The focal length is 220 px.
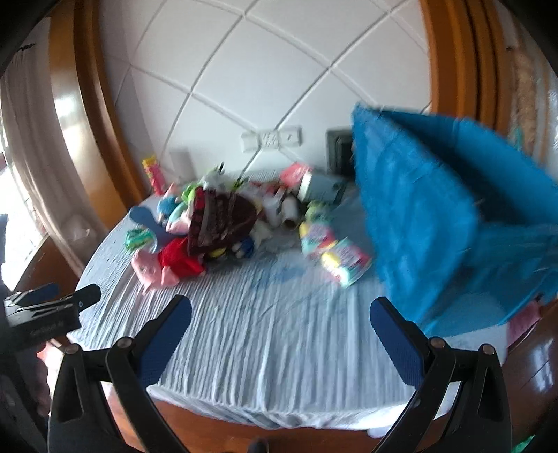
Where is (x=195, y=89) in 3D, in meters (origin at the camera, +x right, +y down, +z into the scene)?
(-0.360, -0.635, 0.715)

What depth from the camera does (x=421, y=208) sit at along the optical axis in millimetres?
160

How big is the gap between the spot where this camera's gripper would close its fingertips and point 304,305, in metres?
0.30

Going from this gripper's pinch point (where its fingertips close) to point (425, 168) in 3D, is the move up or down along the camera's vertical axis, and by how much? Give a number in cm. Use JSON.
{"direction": "up", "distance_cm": 10.1}

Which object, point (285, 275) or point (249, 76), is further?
point (249, 76)

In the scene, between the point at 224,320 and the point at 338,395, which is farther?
the point at 224,320

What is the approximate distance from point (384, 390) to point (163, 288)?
54.1 cm

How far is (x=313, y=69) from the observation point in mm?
647

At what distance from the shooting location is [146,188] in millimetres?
1023

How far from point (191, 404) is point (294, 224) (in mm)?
515

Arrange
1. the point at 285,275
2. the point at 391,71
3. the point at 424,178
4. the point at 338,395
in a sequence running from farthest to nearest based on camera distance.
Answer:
1. the point at 391,71
2. the point at 285,275
3. the point at 338,395
4. the point at 424,178

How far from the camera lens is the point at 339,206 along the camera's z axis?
0.64 meters

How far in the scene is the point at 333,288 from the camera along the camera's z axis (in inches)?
16.89

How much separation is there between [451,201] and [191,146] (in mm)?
1031

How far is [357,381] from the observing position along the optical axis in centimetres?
27.6

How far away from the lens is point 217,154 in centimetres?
92.5

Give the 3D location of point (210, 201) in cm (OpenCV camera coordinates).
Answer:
(-18.1, -9.3, 54.7)

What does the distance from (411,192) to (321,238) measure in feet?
1.02

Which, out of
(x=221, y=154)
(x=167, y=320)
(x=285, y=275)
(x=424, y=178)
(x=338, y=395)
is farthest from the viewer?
(x=221, y=154)

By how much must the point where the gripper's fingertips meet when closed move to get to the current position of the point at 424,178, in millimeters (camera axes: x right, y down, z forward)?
(135, -90, 32)

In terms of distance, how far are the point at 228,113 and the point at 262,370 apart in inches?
35.88

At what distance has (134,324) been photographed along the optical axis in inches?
16.12

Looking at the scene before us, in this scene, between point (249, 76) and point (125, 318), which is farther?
point (249, 76)

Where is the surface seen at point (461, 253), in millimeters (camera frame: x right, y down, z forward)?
(130, 13, 111)

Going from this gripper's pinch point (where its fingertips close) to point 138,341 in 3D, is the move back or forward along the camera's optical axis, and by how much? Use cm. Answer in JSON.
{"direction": "back", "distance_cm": 6.3}

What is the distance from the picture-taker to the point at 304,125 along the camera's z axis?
810 millimetres

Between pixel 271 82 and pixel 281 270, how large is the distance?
72.5 centimetres
